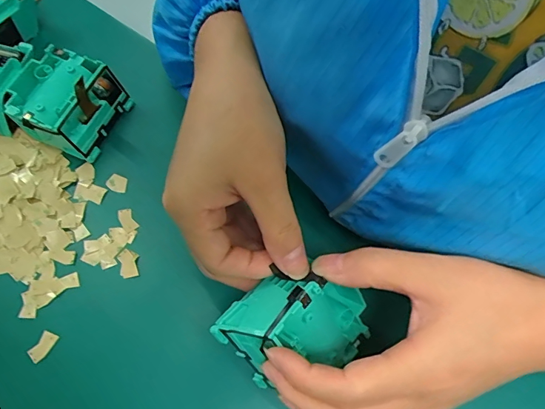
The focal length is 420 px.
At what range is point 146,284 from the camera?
308mm

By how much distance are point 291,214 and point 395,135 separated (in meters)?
0.066

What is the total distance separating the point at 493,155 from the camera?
0.194m

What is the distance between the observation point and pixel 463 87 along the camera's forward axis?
19.1 centimetres

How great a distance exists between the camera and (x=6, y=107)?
12.30 inches

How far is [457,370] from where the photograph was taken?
0.663ft

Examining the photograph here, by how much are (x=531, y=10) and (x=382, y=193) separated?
0.101 m

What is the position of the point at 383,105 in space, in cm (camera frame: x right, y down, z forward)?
(5.2, -4.6, 20.1)

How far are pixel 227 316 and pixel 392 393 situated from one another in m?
0.093

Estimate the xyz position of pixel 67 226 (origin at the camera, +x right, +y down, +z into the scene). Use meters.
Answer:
(-0.158, 0.017, 0.315)

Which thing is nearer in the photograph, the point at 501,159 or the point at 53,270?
the point at 501,159

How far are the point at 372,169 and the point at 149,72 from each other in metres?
0.290

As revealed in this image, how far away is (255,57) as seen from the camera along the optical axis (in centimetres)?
24.1

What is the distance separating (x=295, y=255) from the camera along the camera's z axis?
0.233 m

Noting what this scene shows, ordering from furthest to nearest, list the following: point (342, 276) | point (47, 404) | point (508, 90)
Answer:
point (47, 404), point (342, 276), point (508, 90)

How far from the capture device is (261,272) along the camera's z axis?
24.0 cm

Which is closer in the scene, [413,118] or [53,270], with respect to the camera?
[413,118]

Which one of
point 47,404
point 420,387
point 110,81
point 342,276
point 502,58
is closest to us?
point 502,58

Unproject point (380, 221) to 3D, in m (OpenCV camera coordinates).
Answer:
(0.064, 0.010, 0.258)

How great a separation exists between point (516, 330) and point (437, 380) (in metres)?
0.046

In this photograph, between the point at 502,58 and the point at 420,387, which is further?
the point at 420,387

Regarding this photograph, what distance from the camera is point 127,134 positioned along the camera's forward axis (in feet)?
1.193

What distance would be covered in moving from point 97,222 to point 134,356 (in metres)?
0.105
